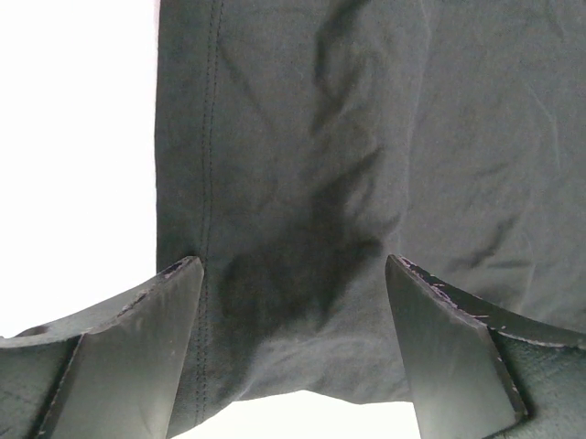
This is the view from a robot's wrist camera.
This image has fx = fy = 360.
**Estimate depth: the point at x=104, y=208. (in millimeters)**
134

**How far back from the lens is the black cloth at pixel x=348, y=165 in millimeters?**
157

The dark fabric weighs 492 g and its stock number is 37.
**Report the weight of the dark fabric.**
492 g

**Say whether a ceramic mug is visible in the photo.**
No, there is no ceramic mug in view.

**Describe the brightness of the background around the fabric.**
The background is very bright, appearing almost pure white and overexposed.

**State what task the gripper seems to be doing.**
It seems to be handling a piece of fabric, perhaps to pick it up, move it or fold it.

